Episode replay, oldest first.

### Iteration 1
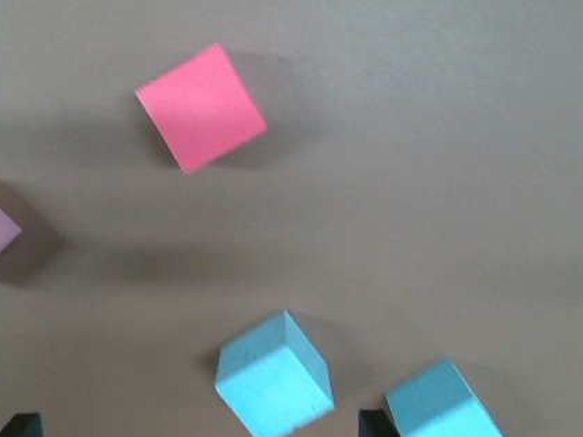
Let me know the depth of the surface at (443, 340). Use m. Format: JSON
{"answer_m": 0.428}

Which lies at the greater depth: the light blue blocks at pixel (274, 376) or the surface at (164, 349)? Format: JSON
{"answer": "surface at (164, 349)"}


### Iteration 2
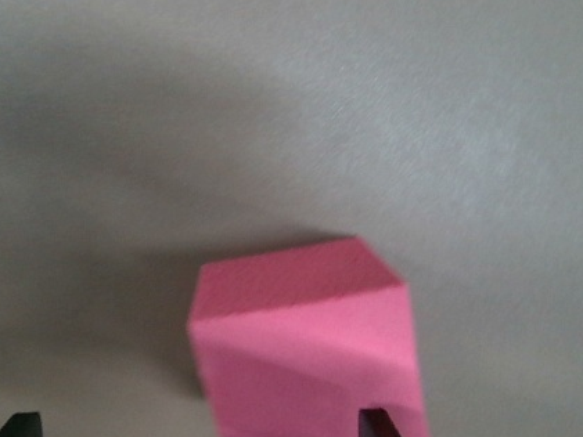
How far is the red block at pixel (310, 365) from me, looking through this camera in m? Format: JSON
{"answer_m": 0.145}


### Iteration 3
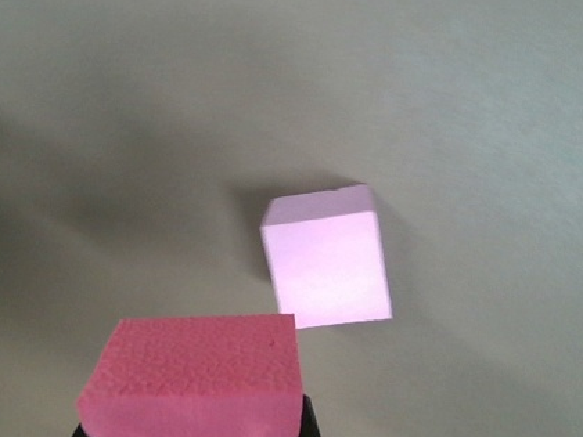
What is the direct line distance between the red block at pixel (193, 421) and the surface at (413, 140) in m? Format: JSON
{"answer_m": 0.241}

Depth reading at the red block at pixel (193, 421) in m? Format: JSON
{"answer_m": 0.127}

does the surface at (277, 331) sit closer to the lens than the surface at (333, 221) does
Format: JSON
{"answer": true}


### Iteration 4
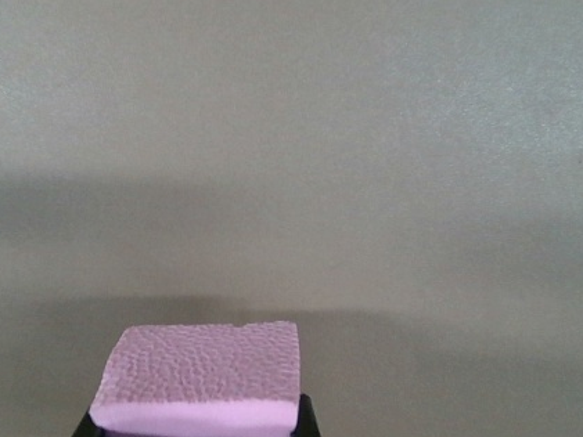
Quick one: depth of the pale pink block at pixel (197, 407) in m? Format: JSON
{"answer_m": 0.128}

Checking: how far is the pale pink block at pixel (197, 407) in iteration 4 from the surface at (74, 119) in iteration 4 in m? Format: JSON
{"answer_m": 0.160}

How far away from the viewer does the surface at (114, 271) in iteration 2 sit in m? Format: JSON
{"answer_m": 0.192}

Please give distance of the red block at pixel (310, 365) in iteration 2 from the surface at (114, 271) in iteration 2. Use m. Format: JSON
{"answer_m": 0.087}

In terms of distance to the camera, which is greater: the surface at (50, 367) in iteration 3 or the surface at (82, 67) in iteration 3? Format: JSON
{"answer": "surface at (50, 367) in iteration 3"}

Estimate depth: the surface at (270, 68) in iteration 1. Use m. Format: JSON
{"answer_m": 0.372}

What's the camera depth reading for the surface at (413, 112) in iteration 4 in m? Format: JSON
{"answer_m": 0.238}

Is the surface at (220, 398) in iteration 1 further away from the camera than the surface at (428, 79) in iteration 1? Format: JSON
{"answer": true}

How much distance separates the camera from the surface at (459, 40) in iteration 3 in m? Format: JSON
{"answer_m": 0.309}

